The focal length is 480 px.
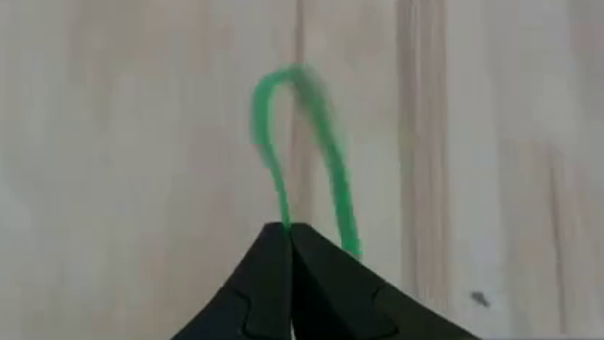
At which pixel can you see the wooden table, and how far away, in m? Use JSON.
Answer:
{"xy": [28, 106], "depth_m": 0.166}

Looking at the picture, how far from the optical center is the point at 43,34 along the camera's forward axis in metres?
0.172

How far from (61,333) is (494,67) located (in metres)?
0.209

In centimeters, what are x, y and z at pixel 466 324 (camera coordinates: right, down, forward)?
(6.4, 6.1, 20.1)

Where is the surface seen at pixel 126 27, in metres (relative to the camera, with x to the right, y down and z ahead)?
(-0.069, -0.057, 0.182)

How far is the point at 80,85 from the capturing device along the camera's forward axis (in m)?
0.172

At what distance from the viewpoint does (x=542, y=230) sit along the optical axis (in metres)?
0.219

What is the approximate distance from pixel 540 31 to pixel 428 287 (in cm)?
13.4

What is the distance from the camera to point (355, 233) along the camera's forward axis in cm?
19.4

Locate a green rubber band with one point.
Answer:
(302,158)

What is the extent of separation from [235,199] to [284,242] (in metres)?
0.090

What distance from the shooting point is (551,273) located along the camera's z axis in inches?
8.51

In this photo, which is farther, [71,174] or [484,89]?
[484,89]

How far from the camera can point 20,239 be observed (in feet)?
0.515

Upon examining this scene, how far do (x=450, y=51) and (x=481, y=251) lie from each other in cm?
8.8

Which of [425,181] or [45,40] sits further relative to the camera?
[425,181]

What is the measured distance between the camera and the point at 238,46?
194 mm

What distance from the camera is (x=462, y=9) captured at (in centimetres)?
22.9

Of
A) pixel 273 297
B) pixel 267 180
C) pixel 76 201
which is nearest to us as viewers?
pixel 273 297
